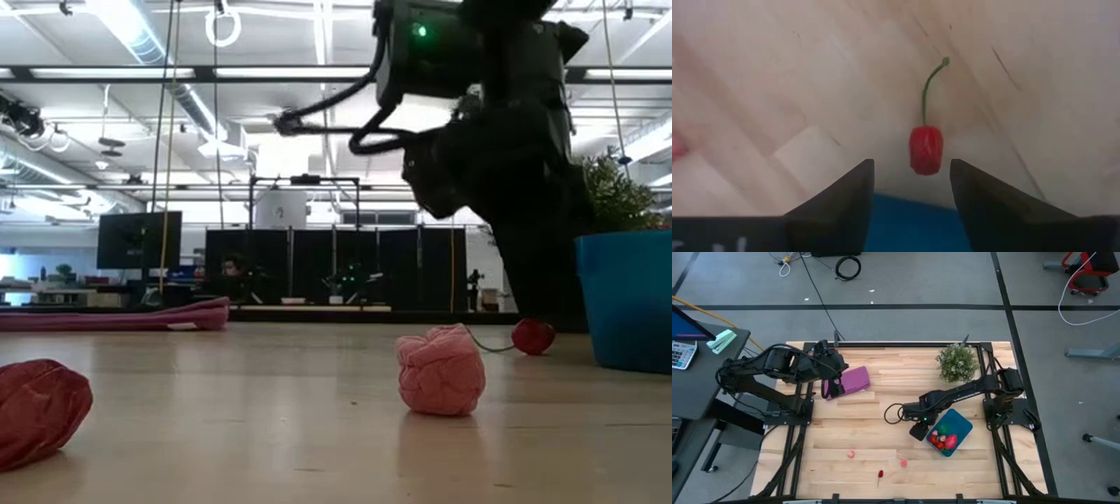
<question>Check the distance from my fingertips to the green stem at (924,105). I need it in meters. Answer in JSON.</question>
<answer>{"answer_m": 0.033}</answer>
